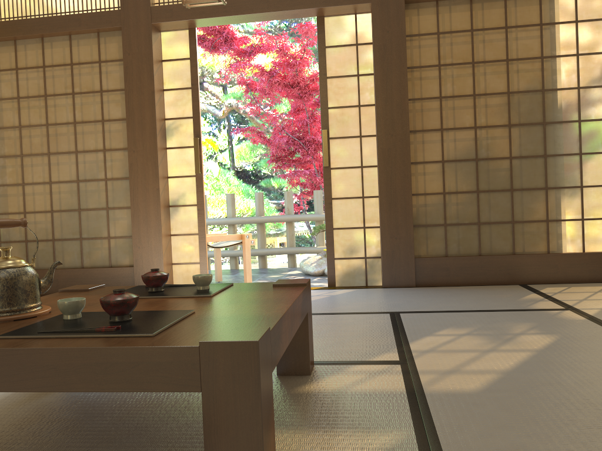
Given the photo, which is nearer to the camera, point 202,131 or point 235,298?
point 235,298

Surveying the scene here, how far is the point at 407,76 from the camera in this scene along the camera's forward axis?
4.02 meters

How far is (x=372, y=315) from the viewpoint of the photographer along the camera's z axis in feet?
9.98

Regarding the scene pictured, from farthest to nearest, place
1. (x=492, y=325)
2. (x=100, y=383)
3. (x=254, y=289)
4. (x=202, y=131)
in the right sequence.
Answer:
(x=202, y=131)
(x=492, y=325)
(x=254, y=289)
(x=100, y=383)

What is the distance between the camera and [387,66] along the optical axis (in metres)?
4.04

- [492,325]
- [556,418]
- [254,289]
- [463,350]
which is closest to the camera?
[556,418]

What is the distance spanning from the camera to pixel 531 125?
4004mm

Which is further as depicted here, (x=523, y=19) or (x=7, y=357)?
(x=523, y=19)

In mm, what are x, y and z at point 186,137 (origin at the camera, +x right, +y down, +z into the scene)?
(-980, -753, 4469)

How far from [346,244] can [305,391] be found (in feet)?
8.51

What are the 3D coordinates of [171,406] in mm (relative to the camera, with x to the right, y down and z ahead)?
(-421, 592, 1701)

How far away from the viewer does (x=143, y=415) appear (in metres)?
1.64

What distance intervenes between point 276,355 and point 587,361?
4.49 feet

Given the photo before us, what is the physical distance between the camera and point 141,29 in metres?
4.28

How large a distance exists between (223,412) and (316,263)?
4.93 m

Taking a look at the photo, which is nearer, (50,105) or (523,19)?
(523,19)

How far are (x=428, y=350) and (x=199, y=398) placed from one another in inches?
39.5

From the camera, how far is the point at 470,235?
4087 millimetres

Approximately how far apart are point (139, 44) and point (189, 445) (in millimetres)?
3700

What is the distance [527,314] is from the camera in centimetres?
287

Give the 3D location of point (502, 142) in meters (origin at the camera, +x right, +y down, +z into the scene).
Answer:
(1.56, -0.64, 4.04)

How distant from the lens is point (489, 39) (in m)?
4.03

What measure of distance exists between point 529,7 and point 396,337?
116 inches
